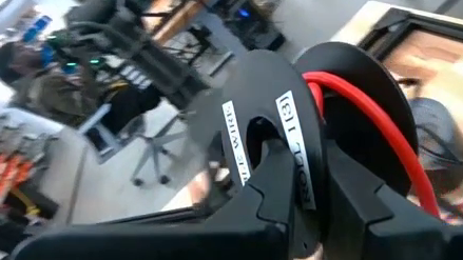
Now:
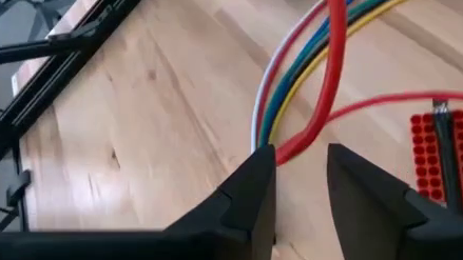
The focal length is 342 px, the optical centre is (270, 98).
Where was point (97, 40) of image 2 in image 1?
hidden
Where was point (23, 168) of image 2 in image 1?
out of view
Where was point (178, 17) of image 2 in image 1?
hidden
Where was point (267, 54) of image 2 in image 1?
hidden
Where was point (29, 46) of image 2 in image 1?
[178, 214]
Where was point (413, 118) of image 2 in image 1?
out of view
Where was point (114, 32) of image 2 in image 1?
hidden
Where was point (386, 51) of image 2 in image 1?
out of view
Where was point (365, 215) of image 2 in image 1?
on the gripper
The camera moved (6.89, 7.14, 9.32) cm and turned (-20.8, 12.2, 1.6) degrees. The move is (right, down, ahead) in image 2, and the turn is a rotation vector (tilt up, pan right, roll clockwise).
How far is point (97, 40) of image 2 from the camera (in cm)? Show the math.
In image 1: hidden, so can't triangulate
Estimated depth ~ 55.5 cm
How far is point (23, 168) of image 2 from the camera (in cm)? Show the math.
In image 1: out of view, so can't triangulate
Estimated depth ~ 55.2 cm
